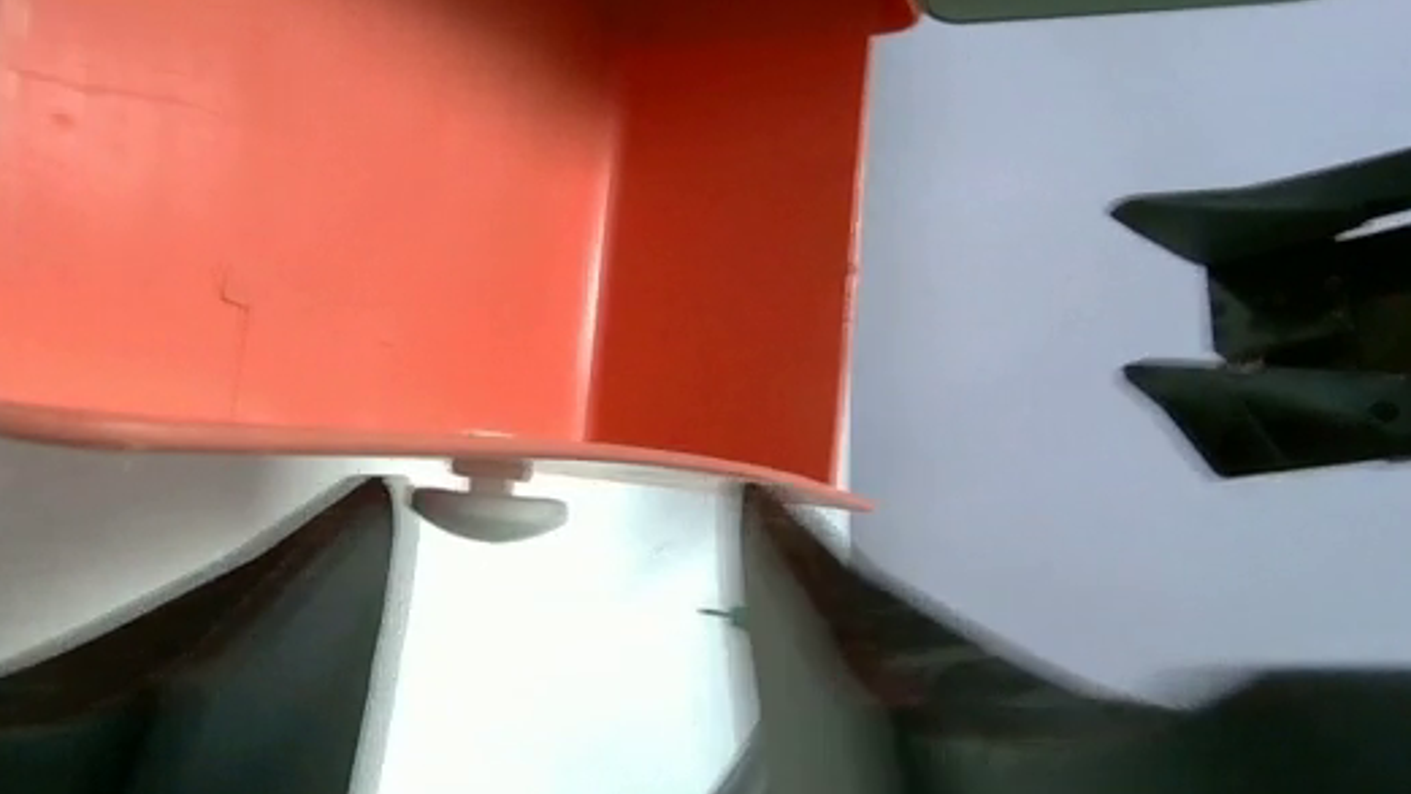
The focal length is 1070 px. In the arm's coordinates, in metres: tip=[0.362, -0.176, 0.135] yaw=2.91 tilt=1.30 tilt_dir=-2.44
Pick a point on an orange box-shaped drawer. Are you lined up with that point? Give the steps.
Orange box-shaped drawer: pixel (245, 88)
Where the gripper would land if lowered vertically: (7, 473)
Offset right in the image ≈ -0.018 m (as if seen from straight overhead; perspective puts the point's pixel right of the landing spot)
Offset up in the image ≈ 0.059 m
Image right, in the arm's axes = (cos(yaw), sin(yaw)) = (cos(2.91), sin(2.91)) = (-0.973, 0.230)
Image up, in the arm's axes = (-sin(yaw), cos(yaw)) = (-0.230, -0.973)
Move = offset right × image right + offset up × image up = -0.018 × (-0.973, 0.230) + 0.059 × (-0.230, -0.973) = (0.004, -0.062) m
Goal = tip + move = (0.362, -0.176) + (0.004, -0.062) = (0.366, -0.238) m
Distance to move = √(0.004² + (-0.062)²) = 0.062 m
Lined up (within 0.02 m)? 0.062 ≥ 0.02, so no
